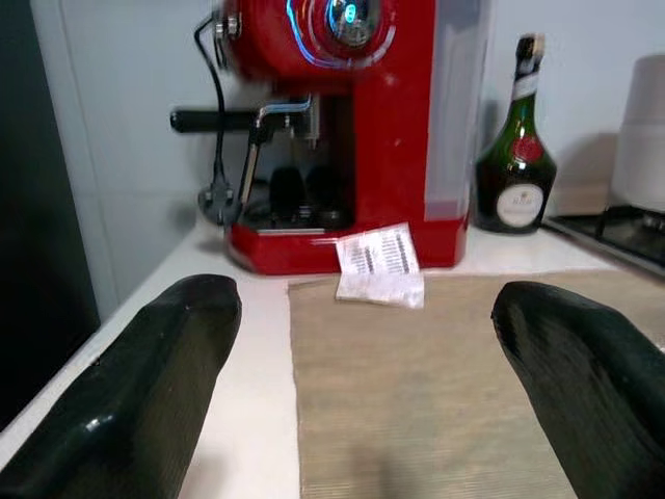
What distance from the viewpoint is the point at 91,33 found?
20.77 inches

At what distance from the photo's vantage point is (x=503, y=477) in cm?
18.1

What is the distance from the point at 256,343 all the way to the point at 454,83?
0.288 metres

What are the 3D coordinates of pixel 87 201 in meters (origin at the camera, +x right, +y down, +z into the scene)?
(-0.344, -0.066, 0.587)

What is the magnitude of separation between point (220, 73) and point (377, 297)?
0.387 metres

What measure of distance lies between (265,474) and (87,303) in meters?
0.507

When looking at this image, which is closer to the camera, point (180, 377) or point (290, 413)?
point (180, 377)

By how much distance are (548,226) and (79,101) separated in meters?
0.638

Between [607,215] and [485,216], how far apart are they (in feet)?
0.474

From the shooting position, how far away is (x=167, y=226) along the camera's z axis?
610mm

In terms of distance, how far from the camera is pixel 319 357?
0.275 m

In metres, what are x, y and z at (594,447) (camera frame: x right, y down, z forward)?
(0.042, 0.032, 0.068)

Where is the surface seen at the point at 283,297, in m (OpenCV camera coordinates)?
(-0.045, 0.043, 0.367)

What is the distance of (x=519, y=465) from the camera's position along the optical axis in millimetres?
187

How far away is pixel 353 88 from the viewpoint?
0.379m

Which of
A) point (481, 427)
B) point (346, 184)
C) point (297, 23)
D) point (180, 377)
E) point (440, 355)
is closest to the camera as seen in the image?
point (180, 377)

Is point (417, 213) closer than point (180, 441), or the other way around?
point (180, 441)

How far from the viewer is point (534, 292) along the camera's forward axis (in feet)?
0.286

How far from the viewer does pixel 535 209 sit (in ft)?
1.753

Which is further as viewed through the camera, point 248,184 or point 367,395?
point 248,184

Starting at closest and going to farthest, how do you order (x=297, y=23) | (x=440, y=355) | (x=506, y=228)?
1. (x=440, y=355)
2. (x=297, y=23)
3. (x=506, y=228)

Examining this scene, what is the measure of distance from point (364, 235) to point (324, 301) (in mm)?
88

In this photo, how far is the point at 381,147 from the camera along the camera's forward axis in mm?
391
